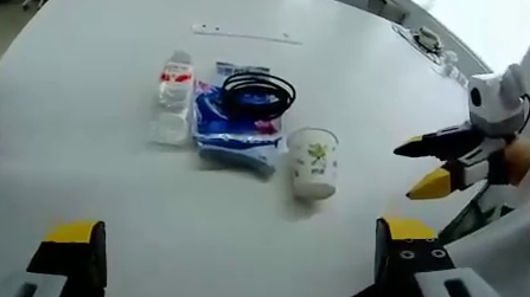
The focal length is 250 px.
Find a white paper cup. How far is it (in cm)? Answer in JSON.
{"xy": [313, 165], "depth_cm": 29.1}
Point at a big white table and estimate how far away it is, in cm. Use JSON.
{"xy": [93, 104], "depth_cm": 33.2}
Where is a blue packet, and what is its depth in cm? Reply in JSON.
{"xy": [236, 131], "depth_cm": 34.2}
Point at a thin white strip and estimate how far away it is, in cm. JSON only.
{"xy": [246, 33], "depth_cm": 60.7}
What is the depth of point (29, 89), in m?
0.310
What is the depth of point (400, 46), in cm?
101.6
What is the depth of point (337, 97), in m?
0.510
